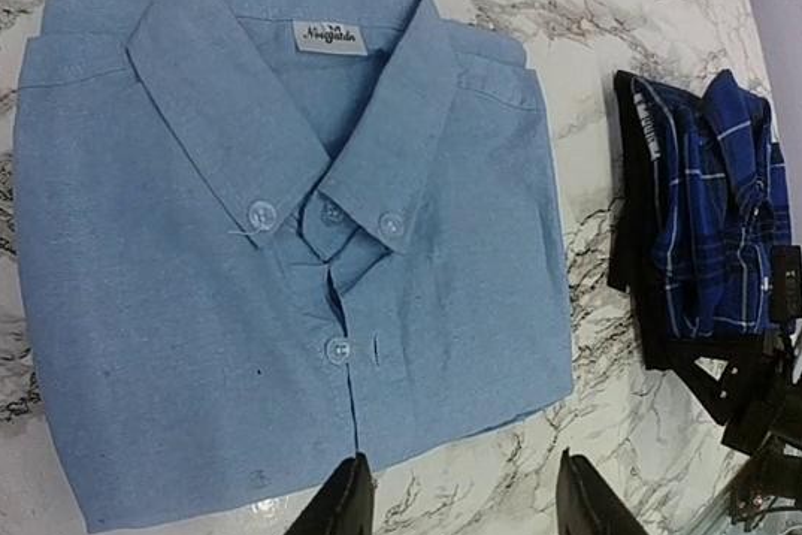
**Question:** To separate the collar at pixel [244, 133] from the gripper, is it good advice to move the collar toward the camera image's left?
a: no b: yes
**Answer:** b

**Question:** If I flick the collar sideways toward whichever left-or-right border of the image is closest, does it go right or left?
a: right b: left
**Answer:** b

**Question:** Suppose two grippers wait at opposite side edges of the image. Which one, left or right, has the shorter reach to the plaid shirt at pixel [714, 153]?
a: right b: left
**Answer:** a

